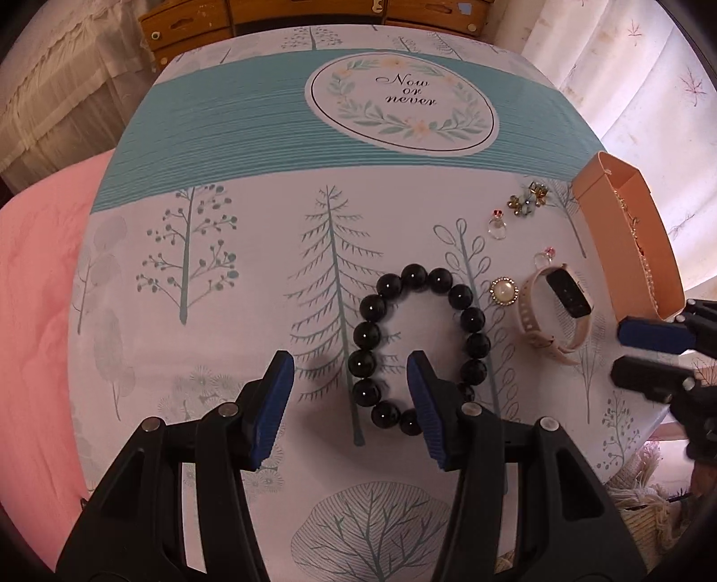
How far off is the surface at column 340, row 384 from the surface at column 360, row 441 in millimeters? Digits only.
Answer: 35
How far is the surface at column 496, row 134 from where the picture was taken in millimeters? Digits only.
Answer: 218
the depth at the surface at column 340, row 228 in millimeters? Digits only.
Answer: 173
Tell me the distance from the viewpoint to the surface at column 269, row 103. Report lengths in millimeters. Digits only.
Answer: 217
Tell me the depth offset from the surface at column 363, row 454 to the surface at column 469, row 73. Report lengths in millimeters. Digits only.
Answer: 133
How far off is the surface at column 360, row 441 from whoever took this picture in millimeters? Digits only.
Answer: 133
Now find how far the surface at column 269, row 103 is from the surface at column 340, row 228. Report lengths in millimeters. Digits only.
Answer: 162
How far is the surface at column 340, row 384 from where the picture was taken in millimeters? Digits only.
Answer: 143
